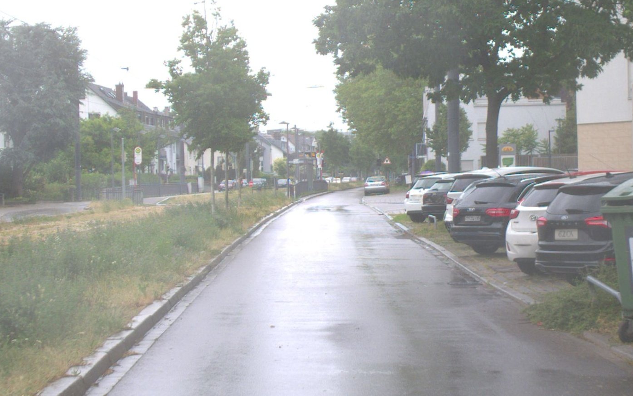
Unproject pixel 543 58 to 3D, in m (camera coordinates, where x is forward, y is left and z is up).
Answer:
(41.58, -6.08, 3.69)

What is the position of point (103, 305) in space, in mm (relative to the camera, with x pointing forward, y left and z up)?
(15930, 2181, -1096)

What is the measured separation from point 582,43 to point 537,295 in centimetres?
2091

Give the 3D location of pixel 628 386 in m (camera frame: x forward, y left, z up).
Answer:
(11.42, -2.30, -1.37)

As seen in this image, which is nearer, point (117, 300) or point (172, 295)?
point (117, 300)

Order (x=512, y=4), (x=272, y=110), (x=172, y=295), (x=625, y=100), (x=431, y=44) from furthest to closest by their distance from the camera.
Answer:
(x=625, y=100) → (x=272, y=110) → (x=512, y=4) → (x=431, y=44) → (x=172, y=295)

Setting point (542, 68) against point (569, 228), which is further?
point (542, 68)

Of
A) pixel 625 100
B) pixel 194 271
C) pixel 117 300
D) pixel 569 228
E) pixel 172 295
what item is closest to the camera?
pixel 117 300

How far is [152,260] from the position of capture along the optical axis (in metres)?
22.0

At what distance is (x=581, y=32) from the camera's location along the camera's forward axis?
130 ft

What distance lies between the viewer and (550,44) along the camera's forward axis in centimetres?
4207

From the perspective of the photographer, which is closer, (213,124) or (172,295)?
(172,295)

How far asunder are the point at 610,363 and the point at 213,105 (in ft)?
99.6

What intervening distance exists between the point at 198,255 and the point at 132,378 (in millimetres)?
12590

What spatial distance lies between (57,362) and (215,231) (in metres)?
20.6

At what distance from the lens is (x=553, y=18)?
133ft

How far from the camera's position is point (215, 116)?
42043mm

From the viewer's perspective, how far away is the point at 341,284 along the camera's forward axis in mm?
22088

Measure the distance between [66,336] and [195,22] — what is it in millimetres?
30432

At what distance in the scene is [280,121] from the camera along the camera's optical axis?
55997 mm

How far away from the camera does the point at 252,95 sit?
43.1 m

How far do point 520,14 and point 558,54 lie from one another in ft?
15.3

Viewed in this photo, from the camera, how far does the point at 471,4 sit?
40.1 m
